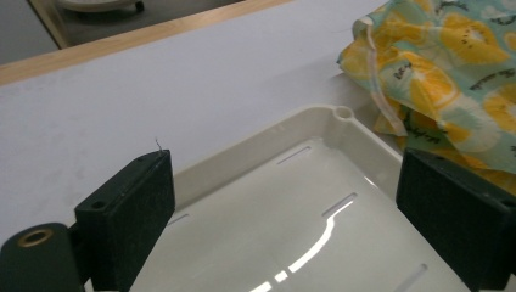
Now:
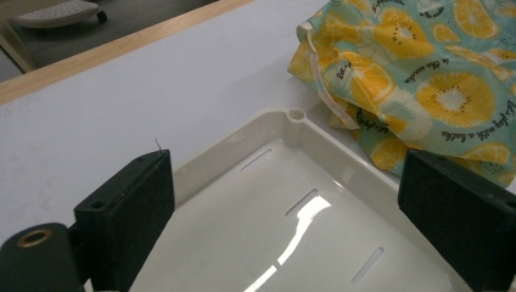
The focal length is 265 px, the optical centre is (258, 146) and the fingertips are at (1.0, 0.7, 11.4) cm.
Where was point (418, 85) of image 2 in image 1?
[485, 94]
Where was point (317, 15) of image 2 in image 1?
[379, 10]
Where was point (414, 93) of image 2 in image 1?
[481, 101]
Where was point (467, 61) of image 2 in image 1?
out of view
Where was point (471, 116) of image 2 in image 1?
out of view
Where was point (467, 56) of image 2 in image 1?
out of view
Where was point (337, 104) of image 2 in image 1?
[390, 106]
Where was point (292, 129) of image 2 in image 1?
[337, 128]
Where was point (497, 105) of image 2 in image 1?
out of view
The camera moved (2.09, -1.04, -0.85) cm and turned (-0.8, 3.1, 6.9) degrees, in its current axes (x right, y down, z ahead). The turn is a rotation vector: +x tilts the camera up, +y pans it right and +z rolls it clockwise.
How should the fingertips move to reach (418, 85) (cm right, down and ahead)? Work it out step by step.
Match in image 1: (485, 94)
Lens distortion: small
Corrected for the turn = (485, 94) rotated by (0.8, -3.1, -6.9) degrees = (454, 67)
Shift in x = 454 - 418 = 36 px
Pixels from centre = 454 - 258 = 196 px
Depth = (focal length * move right - pixels from centre * move ahead) / shift = (265 * 2.09 - 196 * (-0.85)) / 36 = (553.85 - (-166.6)) / 36 = 720.45 / 36 = 20.0 cm
Right of the camera = (x - centre x) * depth / focal length = (418 - 258) * 20.0 / 265 = 12.1 cm
Down from the camera = (y - centre y) * depth / focal length = (85 - 146) * 20.0 / 265 = -4.6 cm
From the fingertips = (right, down, depth) - fingertips = (12.1, -4.6, 20.0) - (1.0, 0.7, 11.4) = (11.1, -5.3, 8.6) cm
Between the fingers? no
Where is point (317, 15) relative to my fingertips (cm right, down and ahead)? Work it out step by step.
Match in image 1: (379, 10)
Lens distortion: small
Corrected for the turn = (379, 10) rotated by (0.8, -3.1, -6.9) degrees = (346, -4)
Shift in x = 346 - 317 = 29 px
Pixels from centre = 346 - 258 = 88 px
Depth = (focal length * move right - pixels from centre * move ahead) / shift = (265 * 2.09 - 88 * (-0.85)) / 29 = (553.85 - (-74.8)) / 29 = 628.65 / 29 = 21.7 cm
Right of the camera = (x - centre x) * depth / focal length = (317 - 258) * 21.7 / 265 = 4.8 cm
Down from the camera = (y - centre y) * depth / focal length = (15 - 146) * 21.7 / 265 = -10.7 cm
From the fingertips = (right, down, depth) - fingertips = (4.8, -10.7, 21.7) - (1.0, 0.7, 11.4) = (3.8, -11.4, 10.3) cm
Between the fingers? no
